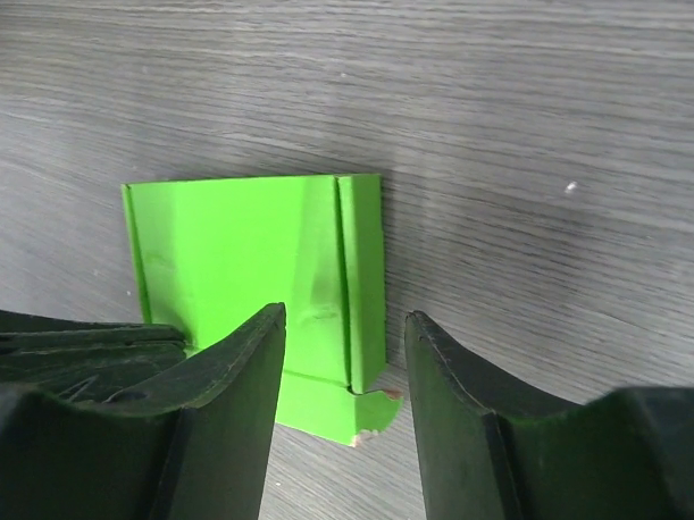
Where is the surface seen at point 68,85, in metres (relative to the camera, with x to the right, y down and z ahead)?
(-0.166, -0.104, 0.264)

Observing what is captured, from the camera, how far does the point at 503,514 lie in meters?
0.063

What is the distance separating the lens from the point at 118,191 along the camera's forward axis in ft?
0.850

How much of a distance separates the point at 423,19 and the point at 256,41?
0.247 feet

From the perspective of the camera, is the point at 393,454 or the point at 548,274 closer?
the point at 548,274

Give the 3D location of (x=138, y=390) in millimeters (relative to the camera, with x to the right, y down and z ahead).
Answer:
(-37, 23, 78)

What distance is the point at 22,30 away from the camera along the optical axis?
27.7 cm

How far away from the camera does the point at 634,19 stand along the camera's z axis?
0.401 feet

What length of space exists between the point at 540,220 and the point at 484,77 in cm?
5.0

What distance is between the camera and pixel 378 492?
0.662 ft

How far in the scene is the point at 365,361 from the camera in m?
0.168

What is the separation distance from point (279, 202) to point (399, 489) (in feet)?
0.445

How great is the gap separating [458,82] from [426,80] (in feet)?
0.038

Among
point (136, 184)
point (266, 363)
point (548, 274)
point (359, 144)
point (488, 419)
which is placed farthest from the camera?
point (136, 184)

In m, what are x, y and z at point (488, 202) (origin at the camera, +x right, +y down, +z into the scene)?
(0.049, -0.020, 0.152)

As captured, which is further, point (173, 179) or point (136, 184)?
point (173, 179)

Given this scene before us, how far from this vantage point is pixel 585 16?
12.8 cm

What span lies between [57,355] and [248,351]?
11.7 cm

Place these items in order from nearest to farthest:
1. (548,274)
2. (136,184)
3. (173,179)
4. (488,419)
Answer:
(488,419)
(548,274)
(136,184)
(173,179)

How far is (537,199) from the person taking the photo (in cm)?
14.4

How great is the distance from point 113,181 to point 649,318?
0.269 meters

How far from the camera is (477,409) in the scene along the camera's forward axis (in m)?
0.066

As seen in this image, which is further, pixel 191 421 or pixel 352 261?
pixel 352 261
